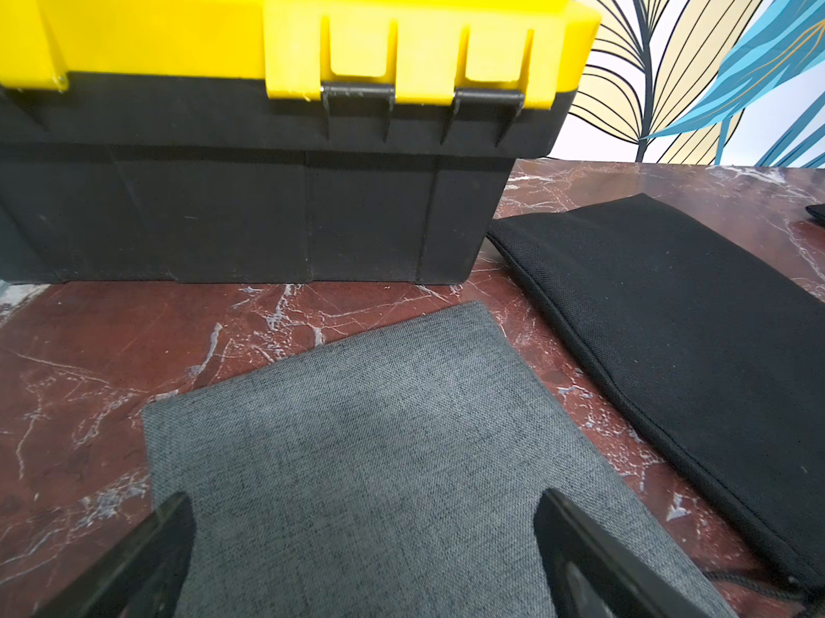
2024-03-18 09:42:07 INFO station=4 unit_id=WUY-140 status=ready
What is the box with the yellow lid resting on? A reddish-brown marbled surface
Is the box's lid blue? No, it's yellow
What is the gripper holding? Nothing, its fingers are open
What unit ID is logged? The logged unit ID is WUY-140.
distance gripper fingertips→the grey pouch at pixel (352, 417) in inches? ~3.7in
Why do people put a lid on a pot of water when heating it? A lid traps heat and steam, so the water boils faster.
